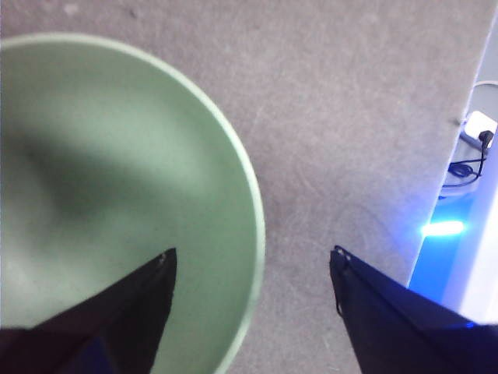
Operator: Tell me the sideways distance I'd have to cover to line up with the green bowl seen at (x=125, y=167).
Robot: 7.3 centimetres left.
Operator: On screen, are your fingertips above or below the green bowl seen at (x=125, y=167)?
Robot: Below.
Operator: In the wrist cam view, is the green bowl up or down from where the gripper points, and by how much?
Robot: 1.2 centimetres up.
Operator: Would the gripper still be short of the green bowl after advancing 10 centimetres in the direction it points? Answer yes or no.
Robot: No.
